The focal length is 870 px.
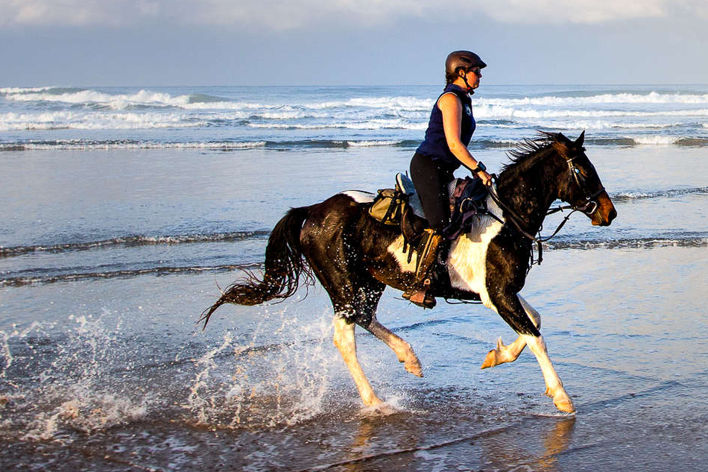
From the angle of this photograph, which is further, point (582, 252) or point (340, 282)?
point (582, 252)

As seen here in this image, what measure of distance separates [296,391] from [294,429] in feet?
2.48

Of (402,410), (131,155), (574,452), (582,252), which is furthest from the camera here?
(131,155)

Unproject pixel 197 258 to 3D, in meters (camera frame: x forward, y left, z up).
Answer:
(11.51, 1.95, -0.26)

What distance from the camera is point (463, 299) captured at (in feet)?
19.9

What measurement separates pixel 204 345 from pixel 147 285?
263 cm

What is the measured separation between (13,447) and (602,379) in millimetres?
3821

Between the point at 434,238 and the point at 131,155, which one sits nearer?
the point at 434,238

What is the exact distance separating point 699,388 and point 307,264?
295cm

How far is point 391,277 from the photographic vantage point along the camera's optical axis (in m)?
6.08

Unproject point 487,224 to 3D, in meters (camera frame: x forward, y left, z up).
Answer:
(5.85, -0.90, 0.08)

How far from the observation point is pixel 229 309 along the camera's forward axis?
9080mm

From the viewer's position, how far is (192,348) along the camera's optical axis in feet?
25.0

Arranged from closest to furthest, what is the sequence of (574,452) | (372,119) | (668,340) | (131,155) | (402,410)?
1. (574,452)
2. (402,410)
3. (668,340)
4. (131,155)
5. (372,119)

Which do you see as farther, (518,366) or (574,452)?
(518,366)

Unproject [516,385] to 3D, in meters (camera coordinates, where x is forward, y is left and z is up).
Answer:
(6.23, -1.16, -1.06)

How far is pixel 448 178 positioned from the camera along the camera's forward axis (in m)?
5.92

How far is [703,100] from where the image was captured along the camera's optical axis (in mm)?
68453

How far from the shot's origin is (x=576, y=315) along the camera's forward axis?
8062 millimetres

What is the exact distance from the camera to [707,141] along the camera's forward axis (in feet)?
94.8

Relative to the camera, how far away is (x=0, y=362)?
731 centimetres

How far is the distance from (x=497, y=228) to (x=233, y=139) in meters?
28.0

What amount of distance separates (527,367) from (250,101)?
225ft
